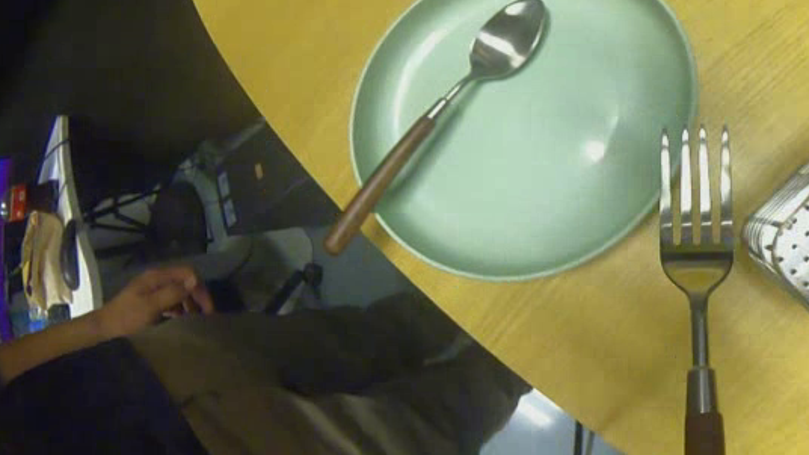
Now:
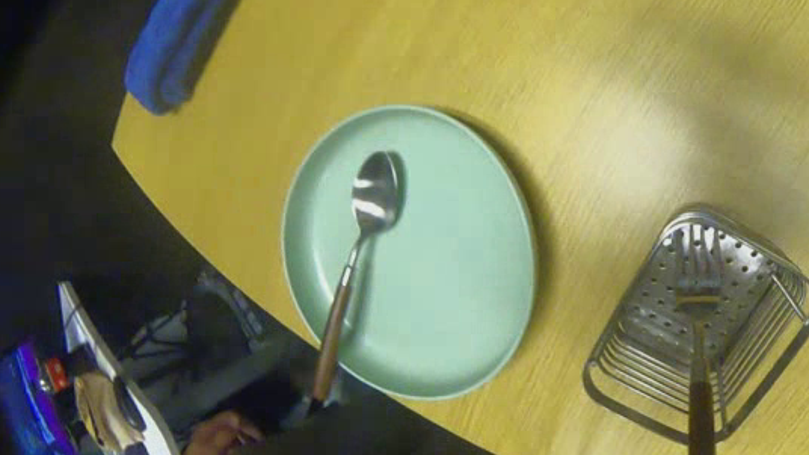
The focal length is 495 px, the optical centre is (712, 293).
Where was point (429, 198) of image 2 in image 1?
[564, 58]
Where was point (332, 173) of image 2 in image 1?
[453, 15]
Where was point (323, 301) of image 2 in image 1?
[386, 142]
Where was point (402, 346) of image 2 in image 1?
[461, 210]
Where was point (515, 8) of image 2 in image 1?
out of view
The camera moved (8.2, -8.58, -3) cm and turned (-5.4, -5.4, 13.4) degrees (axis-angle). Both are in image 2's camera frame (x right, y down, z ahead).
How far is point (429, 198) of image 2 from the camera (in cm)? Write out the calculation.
Same point in image 1: (564, 58)
Lens distortion: too large to triangulate
Estimated depth ~ 27.7 cm
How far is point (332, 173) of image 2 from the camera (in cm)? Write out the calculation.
Same point in image 1: (453, 15)
Lens distortion: too large to triangulate
Estimated depth ~ 26.0 cm
